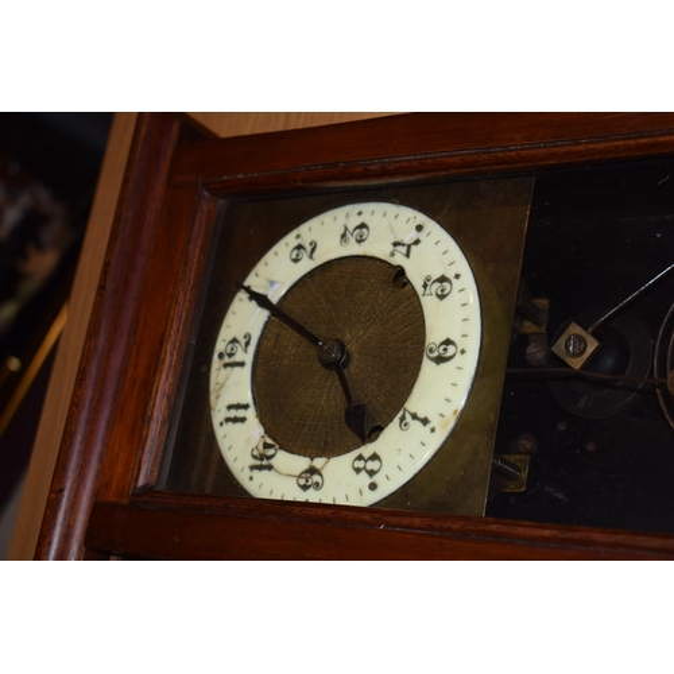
what is distance of the clock dial to the camera
73.2 centimeters

How far is the spot at pixel column 413, row 402 from me, looking through this camera?
71.2 centimeters

Length of the straight line joining the minute hand @ column 295, row 326 and the clock dial @ column 361, row 383?
5.2 centimeters

So how far away from us is the minute hand @ column 295, row 326 in this picture?
75.6 centimeters

If I'm looking through this camera, how far away is the spot at pixel column 423, row 297?
72.9 centimeters

What's the camera depth reading for the spot at pixel column 458, row 394?
70.2 centimeters

